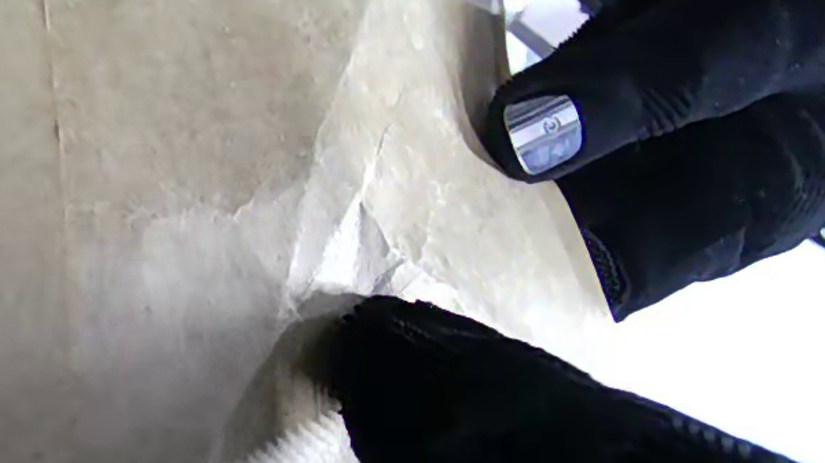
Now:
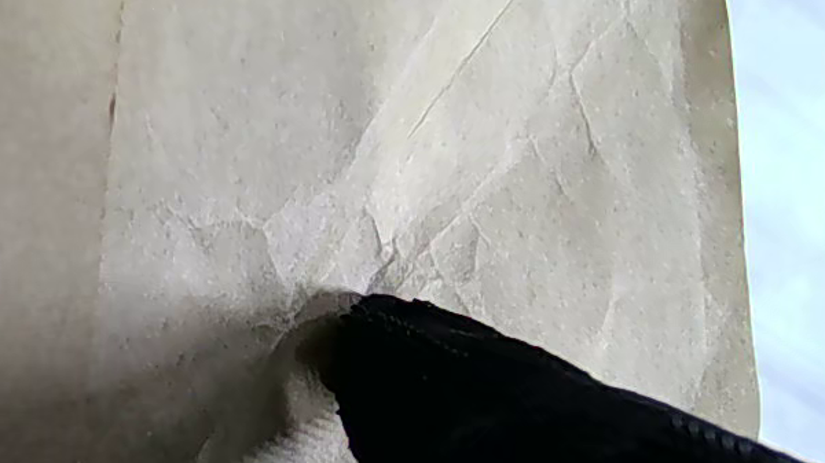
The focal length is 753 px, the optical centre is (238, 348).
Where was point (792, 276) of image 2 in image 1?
hidden
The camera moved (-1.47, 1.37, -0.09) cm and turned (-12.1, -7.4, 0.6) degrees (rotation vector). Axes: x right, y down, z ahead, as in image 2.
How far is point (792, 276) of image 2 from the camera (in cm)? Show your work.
In image 1: hidden, so can't triangulate
Depth by eye ≈ 67.7 cm
